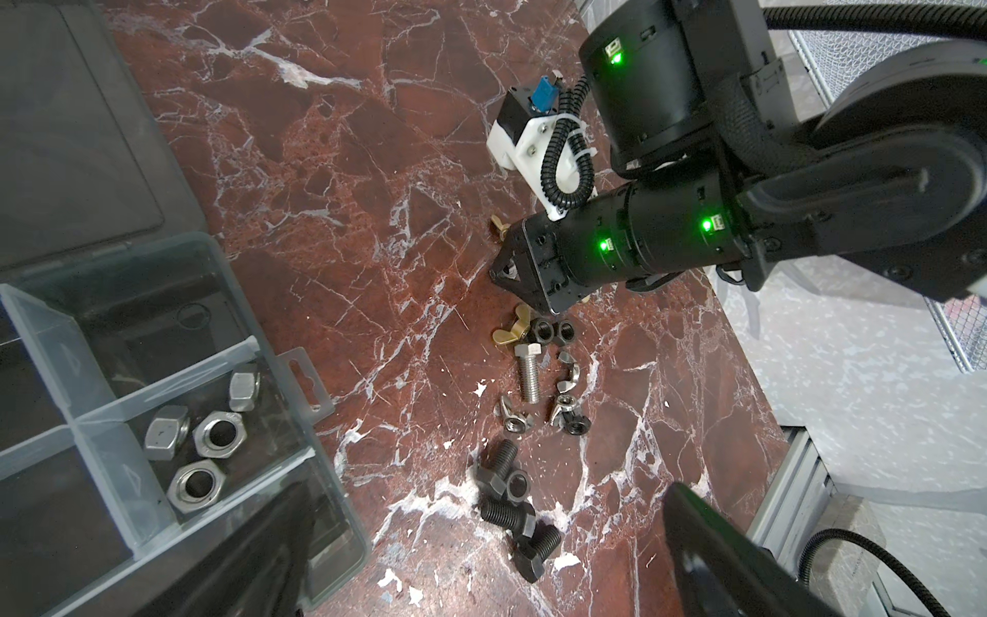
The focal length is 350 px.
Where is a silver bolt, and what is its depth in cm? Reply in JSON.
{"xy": [529, 350], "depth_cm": 30.7}
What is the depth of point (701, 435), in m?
0.423
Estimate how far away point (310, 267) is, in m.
0.261
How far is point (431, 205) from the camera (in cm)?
32.2
